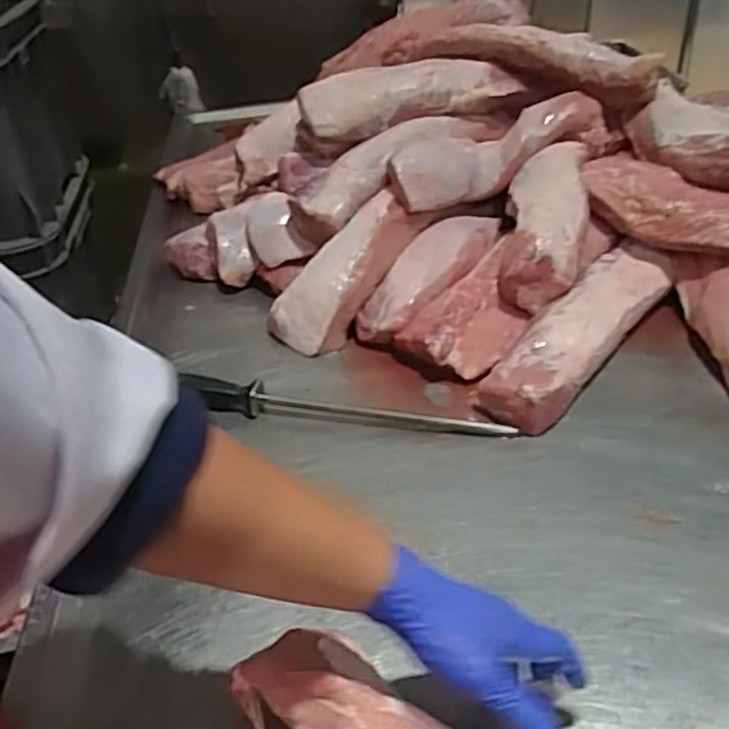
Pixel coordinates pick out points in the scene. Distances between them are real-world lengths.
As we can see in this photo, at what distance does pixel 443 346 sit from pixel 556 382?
14.3 cm

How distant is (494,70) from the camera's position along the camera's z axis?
1117 mm

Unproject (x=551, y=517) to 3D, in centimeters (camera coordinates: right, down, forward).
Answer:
(17.6, 14.3, 70.0)

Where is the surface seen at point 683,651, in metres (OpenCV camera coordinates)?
(0.246, 0.220, 0.582)

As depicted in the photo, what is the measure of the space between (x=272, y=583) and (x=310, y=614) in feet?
0.645

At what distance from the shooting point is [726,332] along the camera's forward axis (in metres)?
0.864

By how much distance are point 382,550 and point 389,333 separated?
1.673ft

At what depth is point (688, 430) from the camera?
80.6 cm

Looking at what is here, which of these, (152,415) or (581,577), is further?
(581,577)

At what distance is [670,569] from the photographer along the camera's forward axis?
2.116ft

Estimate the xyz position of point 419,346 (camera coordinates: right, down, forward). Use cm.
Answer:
(6.8, -2.4, 89.4)

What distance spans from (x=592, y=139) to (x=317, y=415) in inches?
23.55

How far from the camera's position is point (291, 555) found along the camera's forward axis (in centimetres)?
43.4

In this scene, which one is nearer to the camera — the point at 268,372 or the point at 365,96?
the point at 268,372

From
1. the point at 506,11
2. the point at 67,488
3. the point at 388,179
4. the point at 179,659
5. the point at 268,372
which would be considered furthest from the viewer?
the point at 506,11

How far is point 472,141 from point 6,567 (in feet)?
3.109

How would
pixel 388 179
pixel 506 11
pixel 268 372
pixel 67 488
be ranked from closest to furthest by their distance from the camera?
pixel 67 488, pixel 268 372, pixel 388 179, pixel 506 11

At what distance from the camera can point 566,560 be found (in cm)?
65.8

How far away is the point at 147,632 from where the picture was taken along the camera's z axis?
619 mm

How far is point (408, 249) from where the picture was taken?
1012 millimetres

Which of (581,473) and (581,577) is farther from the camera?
(581,473)

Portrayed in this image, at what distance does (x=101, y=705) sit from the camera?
560 mm

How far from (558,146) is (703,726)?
0.779 metres
